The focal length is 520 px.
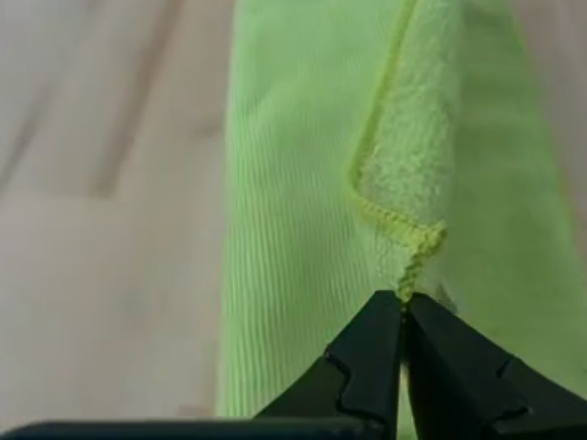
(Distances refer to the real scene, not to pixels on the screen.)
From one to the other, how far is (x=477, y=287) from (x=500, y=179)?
2.19 inches

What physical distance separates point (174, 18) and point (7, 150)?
0.111 m

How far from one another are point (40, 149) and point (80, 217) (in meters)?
0.043

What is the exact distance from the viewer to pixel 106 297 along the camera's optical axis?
19.2 centimetres

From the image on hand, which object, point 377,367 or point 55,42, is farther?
point 55,42

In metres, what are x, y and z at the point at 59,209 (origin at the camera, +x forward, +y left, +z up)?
(0.214, 0.091, 0.004)

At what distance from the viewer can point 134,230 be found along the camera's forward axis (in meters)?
0.208

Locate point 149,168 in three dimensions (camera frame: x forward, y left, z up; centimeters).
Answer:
(22.5, 6.0, 2.2)

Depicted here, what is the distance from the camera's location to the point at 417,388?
0.086 meters

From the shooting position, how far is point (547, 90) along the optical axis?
25.1 centimetres

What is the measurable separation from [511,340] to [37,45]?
0.259 meters

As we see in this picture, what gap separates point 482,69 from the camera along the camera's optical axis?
0.830ft

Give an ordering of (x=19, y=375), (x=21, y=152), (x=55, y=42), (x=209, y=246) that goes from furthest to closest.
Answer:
1. (x=55, y=42)
2. (x=21, y=152)
3. (x=209, y=246)
4. (x=19, y=375)

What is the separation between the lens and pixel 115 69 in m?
0.261

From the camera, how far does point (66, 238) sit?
0.207m

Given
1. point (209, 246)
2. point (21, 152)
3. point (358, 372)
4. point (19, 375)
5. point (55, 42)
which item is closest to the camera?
point (358, 372)

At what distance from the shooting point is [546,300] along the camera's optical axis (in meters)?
0.182

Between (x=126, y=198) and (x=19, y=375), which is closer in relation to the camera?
(x=19, y=375)

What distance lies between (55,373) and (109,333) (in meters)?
0.020

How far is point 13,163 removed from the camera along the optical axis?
0.749ft

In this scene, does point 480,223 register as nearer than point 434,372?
No

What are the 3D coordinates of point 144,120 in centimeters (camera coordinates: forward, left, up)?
(24.1, 6.6, 4.5)

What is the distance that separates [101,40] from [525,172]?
8.58 inches
